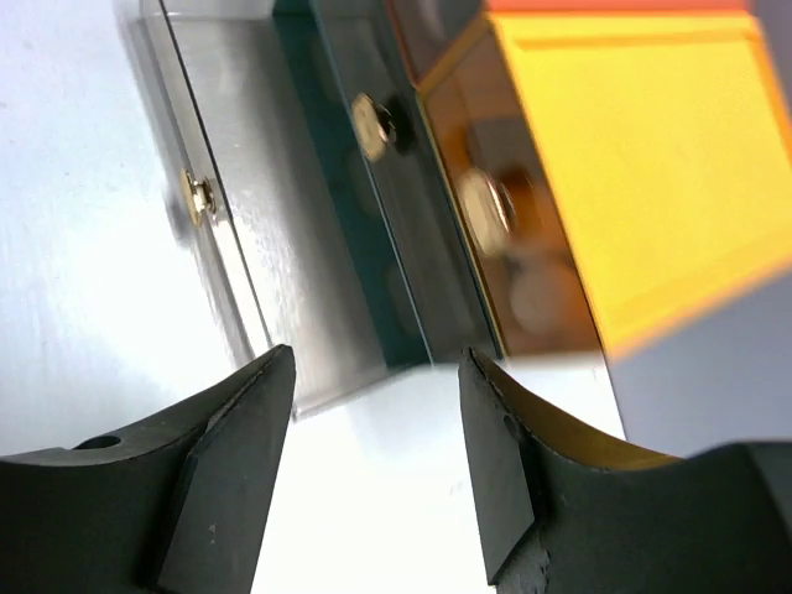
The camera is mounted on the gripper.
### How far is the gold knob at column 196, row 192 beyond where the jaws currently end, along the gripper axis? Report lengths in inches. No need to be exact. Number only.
7

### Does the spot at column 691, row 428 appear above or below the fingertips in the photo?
below

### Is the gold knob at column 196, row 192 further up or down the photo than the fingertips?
up

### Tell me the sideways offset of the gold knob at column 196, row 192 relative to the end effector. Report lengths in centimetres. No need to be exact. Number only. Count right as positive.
-13

